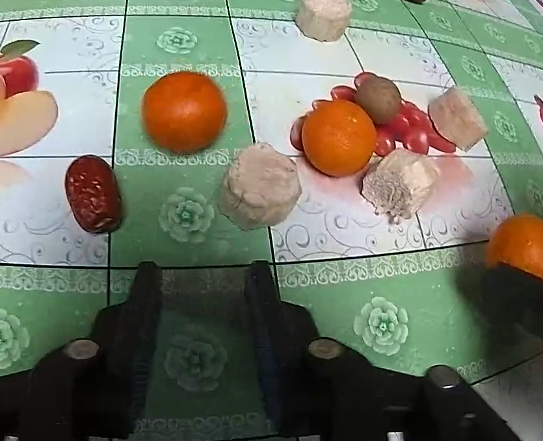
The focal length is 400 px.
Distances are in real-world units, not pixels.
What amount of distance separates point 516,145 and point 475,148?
4.2 cm

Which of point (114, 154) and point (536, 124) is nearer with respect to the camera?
point (114, 154)

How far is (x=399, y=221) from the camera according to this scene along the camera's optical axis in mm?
159

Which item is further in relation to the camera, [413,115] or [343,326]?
[413,115]

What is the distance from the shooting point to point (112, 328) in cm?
8.7

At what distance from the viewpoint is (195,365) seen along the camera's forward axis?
12.2 centimetres

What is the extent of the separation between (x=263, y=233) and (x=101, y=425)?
0.307ft

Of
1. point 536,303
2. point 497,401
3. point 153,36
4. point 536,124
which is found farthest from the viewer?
point 536,124

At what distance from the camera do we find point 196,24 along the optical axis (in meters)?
0.192

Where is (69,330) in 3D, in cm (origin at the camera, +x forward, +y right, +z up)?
(11.5, -6.4, -3.8)

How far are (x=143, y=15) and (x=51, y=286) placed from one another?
15.0 cm

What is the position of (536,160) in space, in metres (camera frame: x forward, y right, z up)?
(0.211, 0.169, 0.031)

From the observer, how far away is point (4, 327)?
0.108 m

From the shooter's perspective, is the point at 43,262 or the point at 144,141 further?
the point at 144,141

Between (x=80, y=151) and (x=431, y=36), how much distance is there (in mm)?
232

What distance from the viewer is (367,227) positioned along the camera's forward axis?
15.9cm

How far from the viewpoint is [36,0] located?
6.98 inches

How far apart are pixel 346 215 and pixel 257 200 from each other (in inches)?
1.67

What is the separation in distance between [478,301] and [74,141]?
0.184 m

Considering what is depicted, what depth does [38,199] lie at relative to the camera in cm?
13.1

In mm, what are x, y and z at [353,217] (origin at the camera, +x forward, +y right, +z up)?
(160, 33, 1)

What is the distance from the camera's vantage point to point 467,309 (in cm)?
15.4

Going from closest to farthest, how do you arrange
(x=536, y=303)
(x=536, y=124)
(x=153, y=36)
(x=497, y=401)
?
(x=536, y=303), (x=497, y=401), (x=153, y=36), (x=536, y=124)
